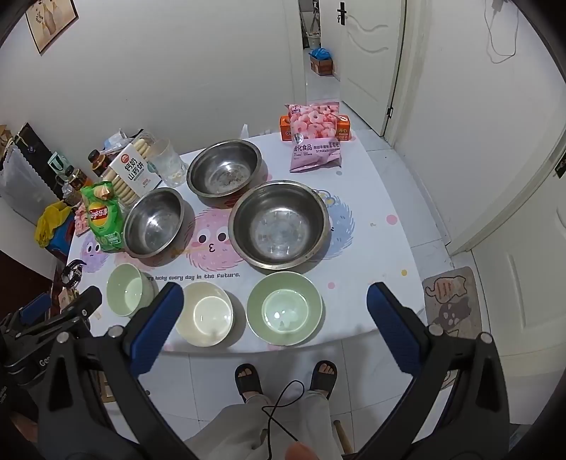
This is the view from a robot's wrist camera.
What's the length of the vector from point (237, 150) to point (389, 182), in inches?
46.4 in
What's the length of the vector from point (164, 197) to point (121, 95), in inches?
35.3 in
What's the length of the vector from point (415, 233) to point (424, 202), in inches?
10.1 in
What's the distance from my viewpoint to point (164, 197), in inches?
19.2 in
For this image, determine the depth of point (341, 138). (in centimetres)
54.4 cm
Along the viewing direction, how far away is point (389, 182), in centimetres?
131.6 cm
